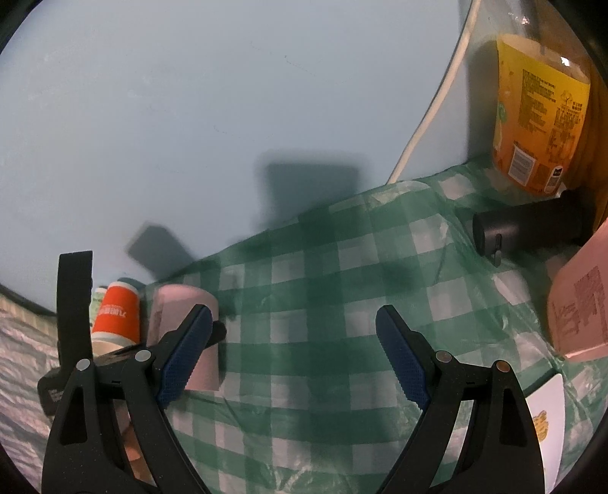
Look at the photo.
distance from camera to the spot at (169, 258): 282 mm.
the spot at (160, 314) depth estimate: 186 mm.
the spot at (292, 83) range from camera: 132 mm.
front-most of the spot at (254, 115), the spot at (459, 209): The spot at (254, 115).
the spot at (364, 268) depth (from camera): 198 mm.
the spot at (252, 442) distance from viewpoint: 156 mm.
